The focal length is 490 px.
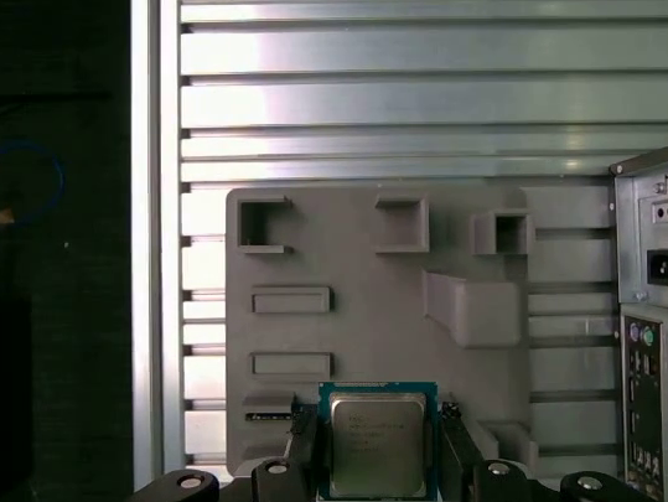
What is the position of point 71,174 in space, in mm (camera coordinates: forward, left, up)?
(1216, 647, 190)

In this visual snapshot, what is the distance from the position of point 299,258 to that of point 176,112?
142mm

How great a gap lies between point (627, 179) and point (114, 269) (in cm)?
115.0

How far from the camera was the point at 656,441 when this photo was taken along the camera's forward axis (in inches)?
12.15

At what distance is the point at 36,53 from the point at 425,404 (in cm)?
139.2

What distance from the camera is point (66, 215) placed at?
47.92 inches

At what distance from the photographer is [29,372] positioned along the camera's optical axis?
47.76 inches

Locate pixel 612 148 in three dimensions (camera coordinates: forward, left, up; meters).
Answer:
(0.355, -0.209, 0.077)

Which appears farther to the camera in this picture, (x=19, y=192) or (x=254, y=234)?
(x=19, y=192)

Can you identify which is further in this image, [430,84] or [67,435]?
[67,435]

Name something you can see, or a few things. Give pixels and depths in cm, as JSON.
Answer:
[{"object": "cpu", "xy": [379, 438], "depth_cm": 15.0}]

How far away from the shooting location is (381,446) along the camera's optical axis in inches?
5.90

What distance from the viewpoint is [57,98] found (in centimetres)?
117.6

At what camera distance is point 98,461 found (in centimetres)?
121.2

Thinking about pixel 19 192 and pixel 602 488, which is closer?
pixel 602 488

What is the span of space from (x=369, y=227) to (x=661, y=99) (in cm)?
24.0

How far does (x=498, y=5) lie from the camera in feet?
1.175

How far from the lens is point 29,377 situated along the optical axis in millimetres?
1213
